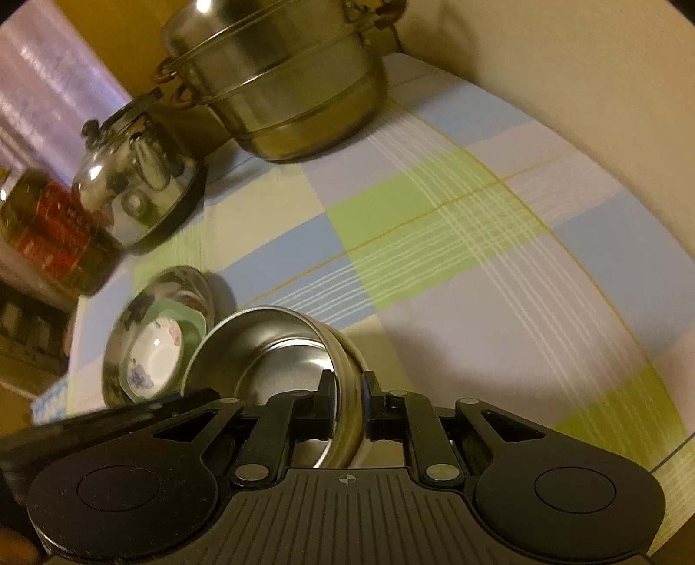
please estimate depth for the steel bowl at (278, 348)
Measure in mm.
About 191 millimeters

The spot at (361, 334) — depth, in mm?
About 275 millimeters

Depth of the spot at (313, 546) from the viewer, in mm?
About 39 millimeters

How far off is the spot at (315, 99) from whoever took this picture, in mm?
About 342 millimeters

